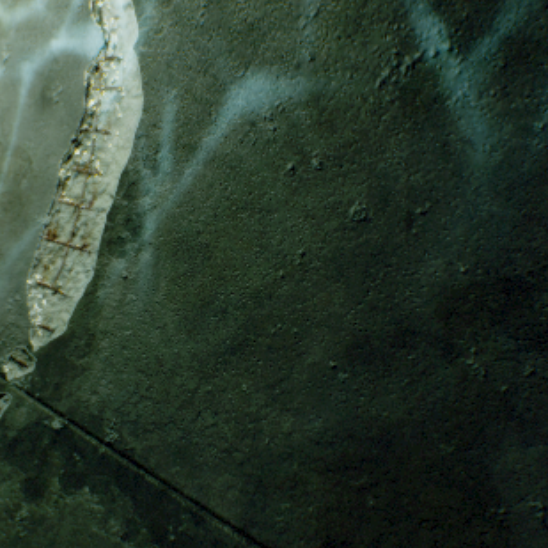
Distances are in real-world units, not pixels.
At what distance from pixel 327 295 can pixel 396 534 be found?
2.10 ft

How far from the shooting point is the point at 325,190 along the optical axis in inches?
65.9

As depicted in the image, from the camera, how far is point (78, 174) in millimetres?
2259

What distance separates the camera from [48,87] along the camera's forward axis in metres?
2.36

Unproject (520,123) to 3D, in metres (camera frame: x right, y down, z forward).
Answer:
(0.56, -0.34, 1.40)

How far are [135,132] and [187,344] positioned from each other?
84 centimetres

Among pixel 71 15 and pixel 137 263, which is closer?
pixel 137 263

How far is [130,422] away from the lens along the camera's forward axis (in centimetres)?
182

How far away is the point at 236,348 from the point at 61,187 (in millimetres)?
1125

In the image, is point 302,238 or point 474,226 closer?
point 474,226

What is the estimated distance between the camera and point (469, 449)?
1373 millimetres

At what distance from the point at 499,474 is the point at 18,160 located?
222 centimetres

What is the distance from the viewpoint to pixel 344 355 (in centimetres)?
157

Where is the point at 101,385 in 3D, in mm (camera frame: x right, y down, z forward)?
(-615, 397, 1934)

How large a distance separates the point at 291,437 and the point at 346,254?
0.53 m

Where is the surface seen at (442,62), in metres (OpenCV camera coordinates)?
(0.41, -0.52, 1.49)

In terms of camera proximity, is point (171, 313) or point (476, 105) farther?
point (171, 313)

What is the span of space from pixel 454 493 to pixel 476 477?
0.06 metres

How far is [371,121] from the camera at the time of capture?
5.25 feet

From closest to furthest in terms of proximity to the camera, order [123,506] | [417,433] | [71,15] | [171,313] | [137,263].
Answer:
[417,433] < [123,506] < [171,313] < [137,263] < [71,15]

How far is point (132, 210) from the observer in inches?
82.0

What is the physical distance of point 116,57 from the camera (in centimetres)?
213

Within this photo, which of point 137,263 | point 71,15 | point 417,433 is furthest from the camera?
point 71,15
